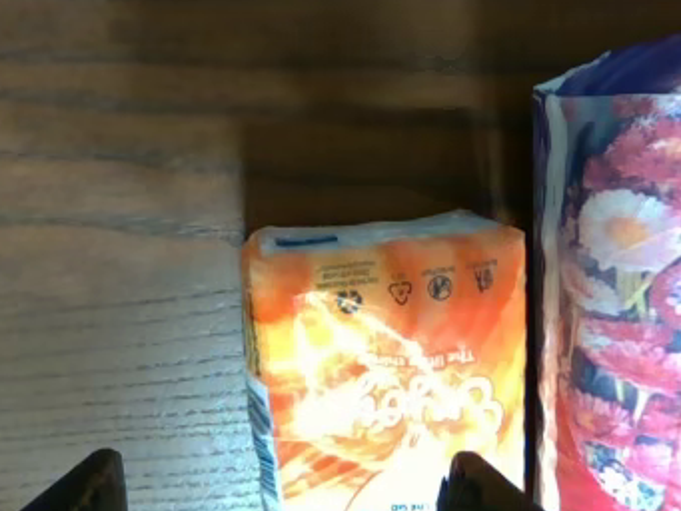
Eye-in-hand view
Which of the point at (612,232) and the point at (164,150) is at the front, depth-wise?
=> the point at (612,232)
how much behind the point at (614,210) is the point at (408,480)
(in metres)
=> 0.030 metres
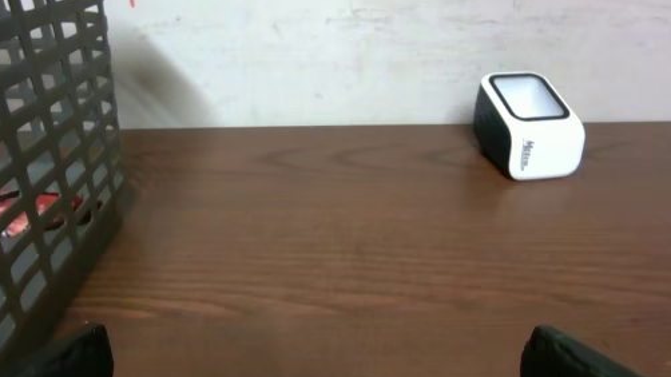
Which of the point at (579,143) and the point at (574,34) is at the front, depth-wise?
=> the point at (579,143)
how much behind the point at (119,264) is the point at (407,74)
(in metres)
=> 0.232 metres
